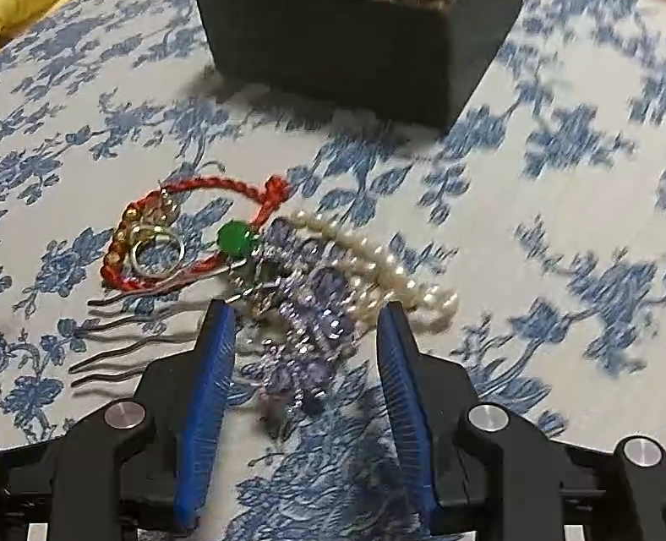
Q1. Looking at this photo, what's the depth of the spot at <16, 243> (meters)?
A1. ~0.200m

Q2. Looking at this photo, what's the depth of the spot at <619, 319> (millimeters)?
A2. ~145mm

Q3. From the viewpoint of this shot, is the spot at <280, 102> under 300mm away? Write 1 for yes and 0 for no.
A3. 1

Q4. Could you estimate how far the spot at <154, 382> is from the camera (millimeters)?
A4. ~93mm

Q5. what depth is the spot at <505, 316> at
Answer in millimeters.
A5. ~154mm

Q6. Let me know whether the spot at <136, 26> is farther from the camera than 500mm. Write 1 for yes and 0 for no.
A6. 0

